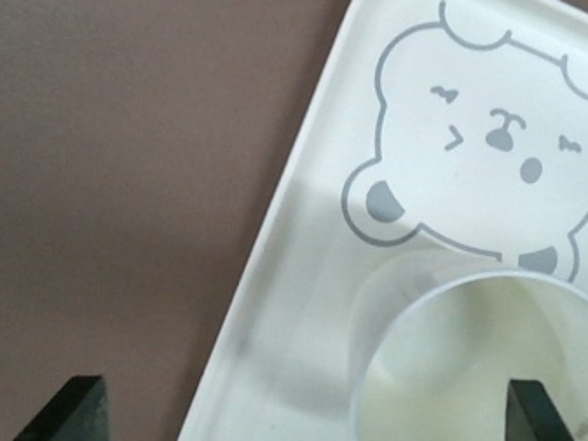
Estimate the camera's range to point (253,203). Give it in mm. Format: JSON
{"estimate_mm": 242}

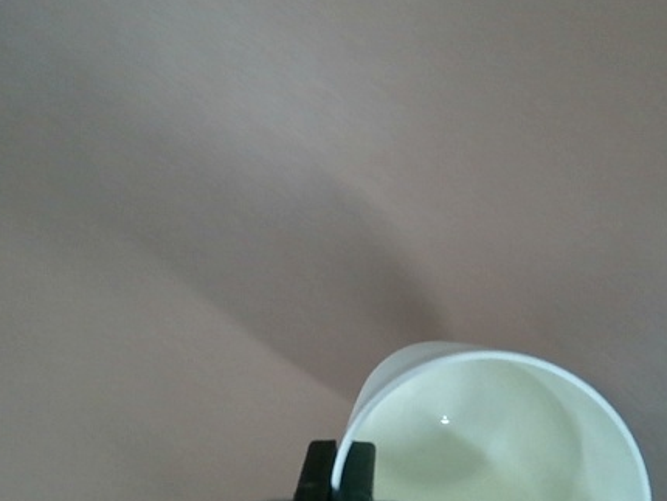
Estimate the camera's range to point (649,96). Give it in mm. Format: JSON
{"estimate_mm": 237}

